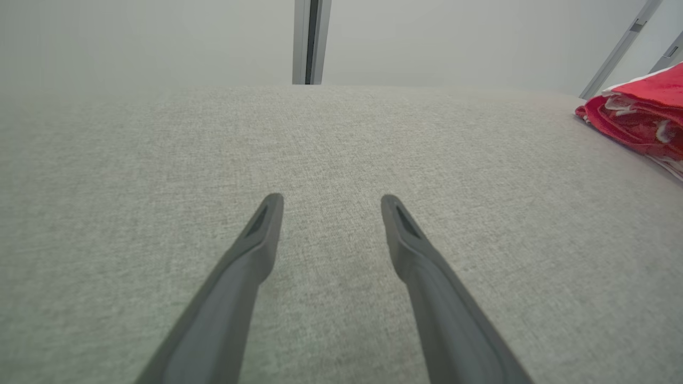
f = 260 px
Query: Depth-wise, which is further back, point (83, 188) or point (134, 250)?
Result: That's point (83, 188).
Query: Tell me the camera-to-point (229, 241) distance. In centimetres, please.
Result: I'd say 11.7 centimeters.
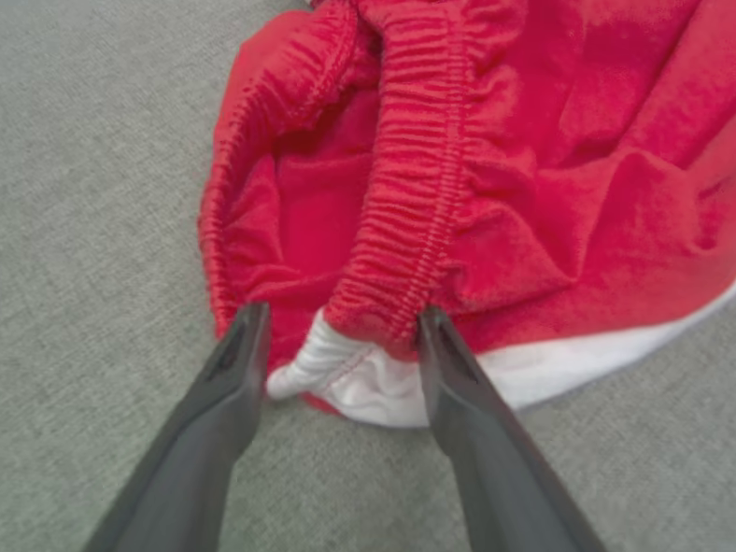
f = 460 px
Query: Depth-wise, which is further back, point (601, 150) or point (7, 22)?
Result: That's point (7, 22).
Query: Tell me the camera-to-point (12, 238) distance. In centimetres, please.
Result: I'd say 12.9 centimeters.
